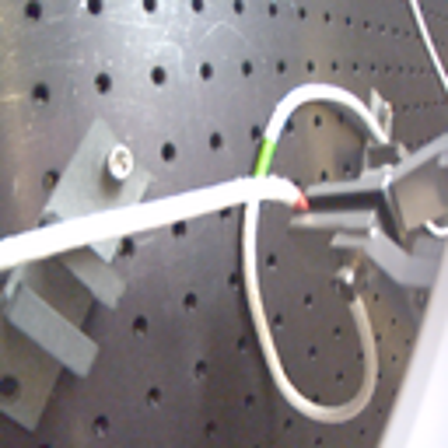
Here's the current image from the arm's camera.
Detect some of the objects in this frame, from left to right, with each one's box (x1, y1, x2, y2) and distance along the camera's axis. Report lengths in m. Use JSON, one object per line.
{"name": "gray metal bracket", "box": [0, 119, 150, 430], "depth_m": 0.096}
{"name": "silver screw", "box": [108, 144, 133, 182], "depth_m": 0.130}
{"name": "white cable", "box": [242, 203, 378, 424], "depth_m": 0.166}
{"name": "white cable", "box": [266, 84, 388, 144], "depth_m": 0.206}
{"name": "gray metal bracket", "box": [364, 144, 410, 175], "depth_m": 0.226}
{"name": "gray metal bracket", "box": [371, 88, 392, 136], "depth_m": 0.244}

